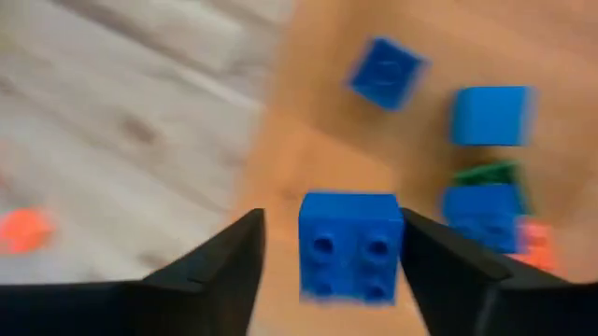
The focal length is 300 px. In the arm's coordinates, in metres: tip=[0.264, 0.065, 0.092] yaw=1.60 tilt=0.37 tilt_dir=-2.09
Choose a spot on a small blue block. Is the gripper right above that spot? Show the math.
Small blue block: pixel (351, 225)
Going straight down, the gripper lands at: (334, 220)
Gap right in the image ≈ 0.009 m
Gap up in the image ≈ 0.005 m
Image right, in the arm's axes = (cos(yaw), sin(yaw)) = (cos(1.60), sin(1.60)) = (-0.029, 1.000)
Image up, in the arm's axes = (-sin(yaw), cos(yaw)) = (-1.000, -0.029)
Move = gap right · image right + gap up · image up = 0.009 · (-0.029, 1.000) + 0.005 · (-1.000, -0.029) = (-0.005, 0.009) m
Goal = tip + move = (0.264, 0.065) + (-0.005, 0.009) = (0.259, 0.074) m
Distance to move = √((-0.005)² + 0.009²) = 0.010 m
Lined up (within 0.02 m)? 0.010 < 0.02, so yes
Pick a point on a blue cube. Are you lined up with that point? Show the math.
Blue cube: pixel (491, 113)
Going straight down, the gripper lands at: (334, 220)
Gap right in the image ≈ 0.062 m
Gap up in the image ≈ 0.038 m
Image right, in the arm's axes = (cos(yaw), sin(yaw)) = (cos(1.60), sin(1.60)) = (-0.029, 1.000)
Image up, in the arm's axes = (-sin(yaw), cos(yaw)) = (-1.000, -0.029)
Move = gap right · image right + gap up · image up = 0.062 · (-0.029, 1.000) + 0.038 · (-1.000, -0.029) = (-0.040, 0.061) m
Goal = tip + move = (0.264, 0.065) + (-0.040, 0.061) = (0.224, 0.126) m
Distance to move = √((-0.040)² + 0.061²) = 0.073 m
Lined up (within 0.02 m)? 0.073 ≥ 0.02, so no
